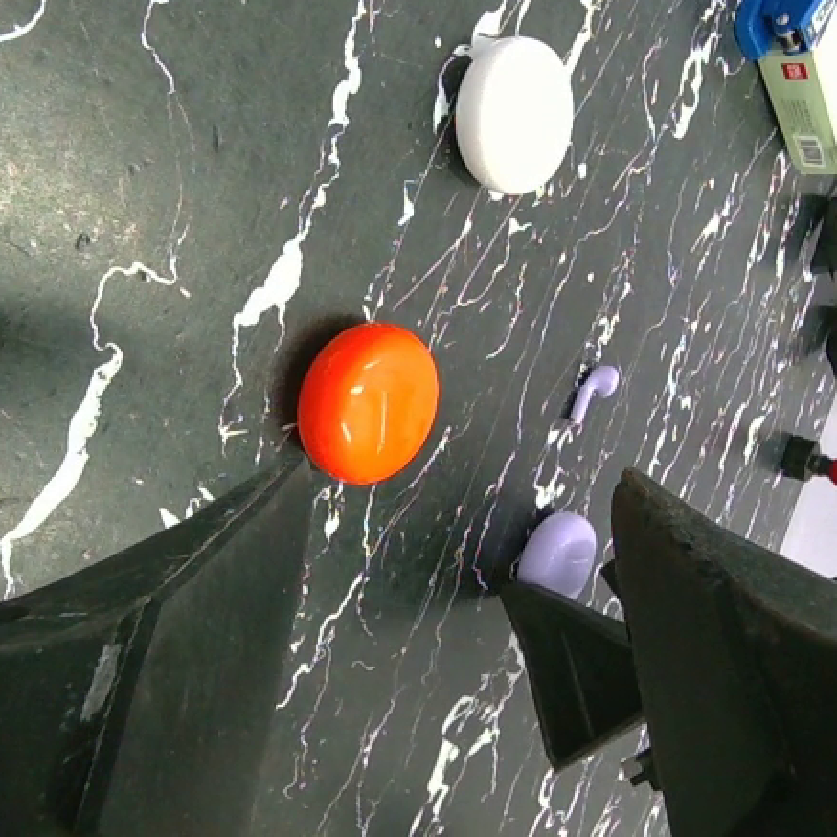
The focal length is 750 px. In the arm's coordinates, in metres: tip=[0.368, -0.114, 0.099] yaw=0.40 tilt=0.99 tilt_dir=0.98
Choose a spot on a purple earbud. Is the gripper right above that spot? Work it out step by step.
Purple earbud: at (602, 382)
Spot straight below the gripper: (212, 378)
Offset right in the image: about 0.191 m
Offset up in the image: about -0.059 m
Image right, in the arm's axes = (cos(yaw), sin(yaw)) = (cos(0.40), sin(0.40)) = (0.921, 0.389)
Image up, in the arm's axes = (-sin(yaw), cos(yaw)) = (-0.389, 0.921)
Move = offset right * image right + offset up * image up = 0.191 * (0.921, 0.389) + (-0.059) * (-0.389, 0.921) = (0.199, 0.020) m
Goal = tip + move = (0.368, -0.114) + (0.199, 0.020) = (0.567, -0.094) m
Distance to move = sqrt(0.199^2 + 0.020^2) = 0.200 m
Lined up (within 0.02 m)? 0.200 >= 0.02, so no
